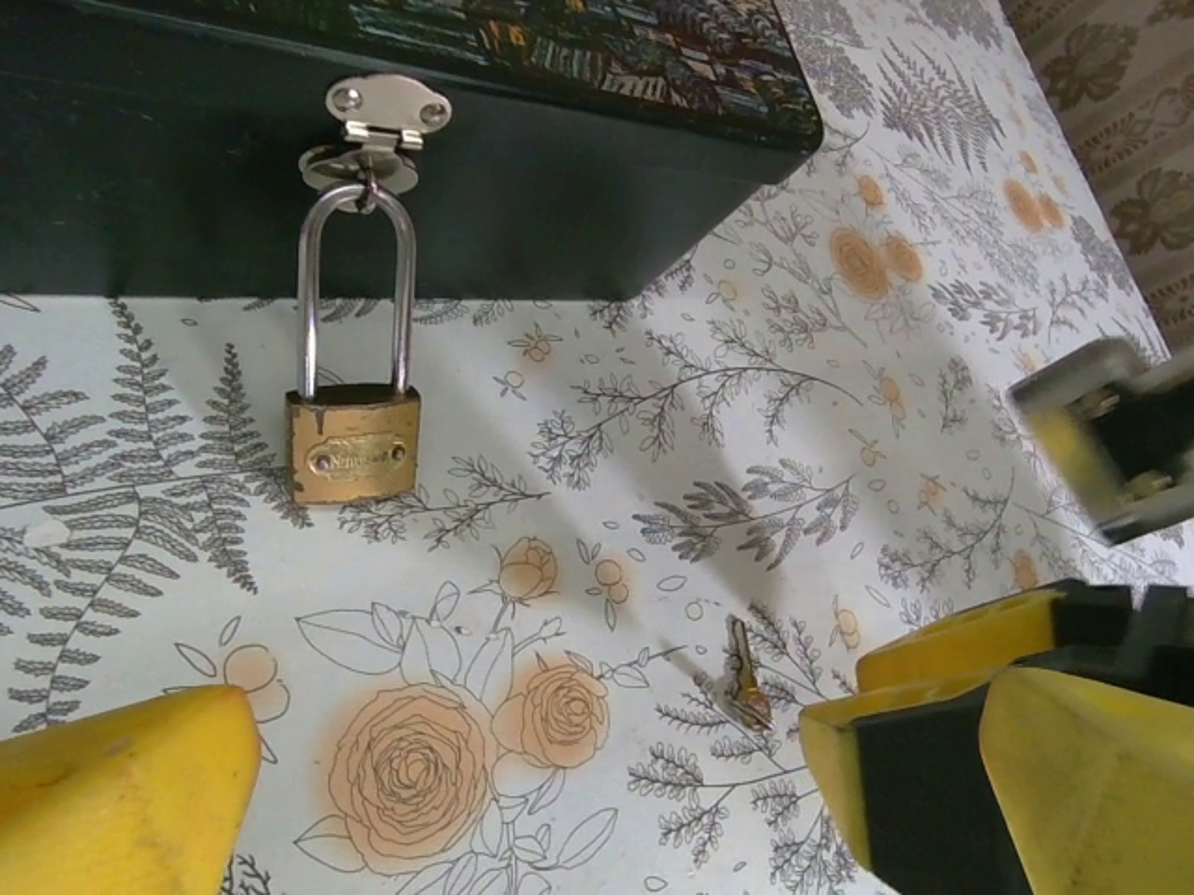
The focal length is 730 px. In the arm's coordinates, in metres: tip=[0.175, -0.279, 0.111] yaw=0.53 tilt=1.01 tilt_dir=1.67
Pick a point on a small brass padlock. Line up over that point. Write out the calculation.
Small brass padlock: at (355, 433)
Going straight down, the gripper lands at: (388, 745)
Offset right in the image: about -0.022 m
Offset up in the image: about 0.065 m
Image right, in the arm's axes = (cos(yaw), sin(yaw)) = (cos(0.53), sin(0.53)) = (0.863, 0.506)
Image up, in the arm's axes = (-sin(yaw), cos(yaw)) = (-0.506, 0.863)
Move = offset right * image right + offset up * image up = -0.022 * (0.863, 0.506) + 0.065 * (-0.506, 0.863) = (-0.052, 0.045) m
New position = tip + move = (0.175, -0.279) + (-0.052, 0.045) = (0.123, -0.234) m
Length of the move = sqrt((-0.052)^2 + 0.045^2) = 0.069 m
Lined up before moving (within 0.02 m)? 0.069 >= 0.02, so no
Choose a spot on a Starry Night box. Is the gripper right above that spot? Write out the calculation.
Starry Night box: at (616, 125)
Going straight down, the gripper lands at: (388, 745)
Offset right in the image: about 0.009 m
Offset up in the image: about 0.120 m
Image right, in the arm's axes = (cos(yaw), sin(yaw)) = (cos(0.53), sin(0.53)) = (0.863, 0.506)
Image up, in the arm's axes = (-sin(yaw), cos(yaw)) = (-0.506, 0.863)
Move = offset right * image right + offset up * image up = 0.009 * (0.863, 0.506) + 0.120 * (-0.506, 0.863) = (-0.053, 0.108) m
New position = tip + move = (0.175, -0.279) + (-0.053, 0.108) = (0.122, -0.171) m
Length of the move = sqrt((-0.053)^2 + 0.108^2) = 0.120 m
Lined up (within 0.02 m)? 0.120 >= 0.02, so no
